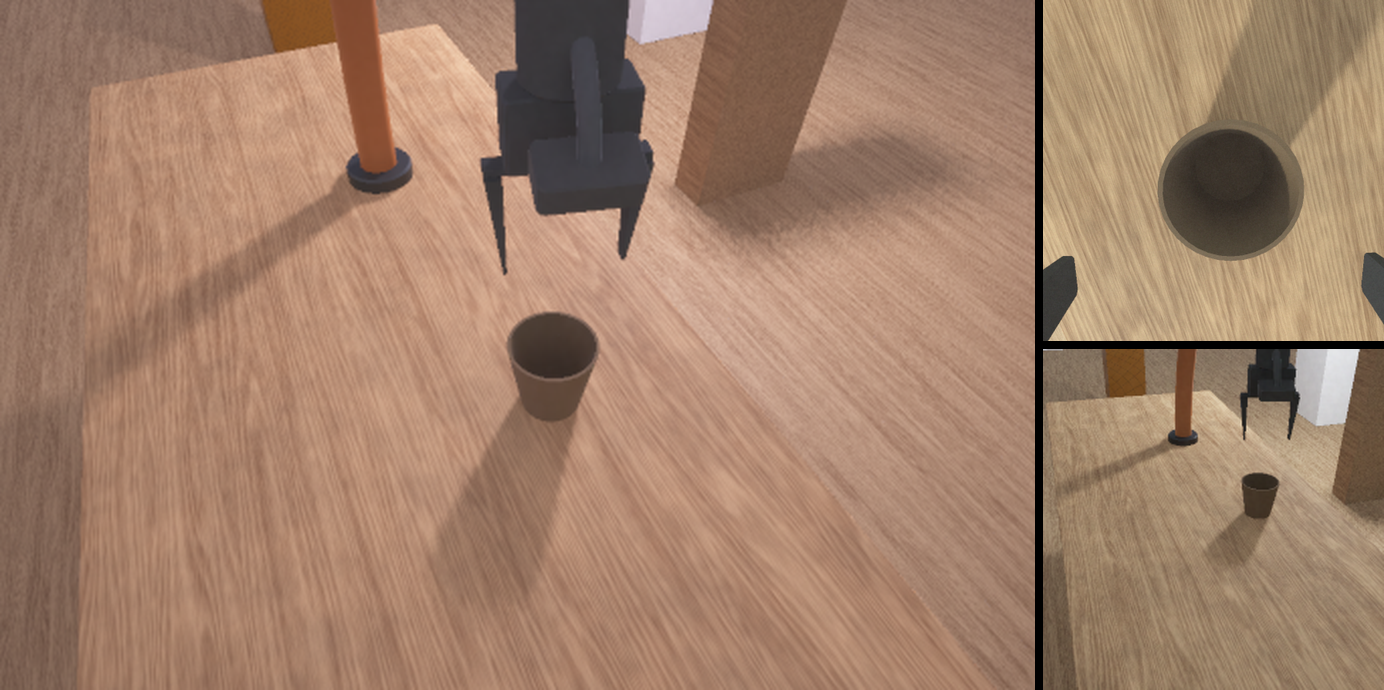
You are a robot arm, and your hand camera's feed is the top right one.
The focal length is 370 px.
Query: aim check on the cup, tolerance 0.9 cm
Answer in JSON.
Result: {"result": false}
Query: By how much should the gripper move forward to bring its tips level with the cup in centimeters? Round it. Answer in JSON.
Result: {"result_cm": 17}
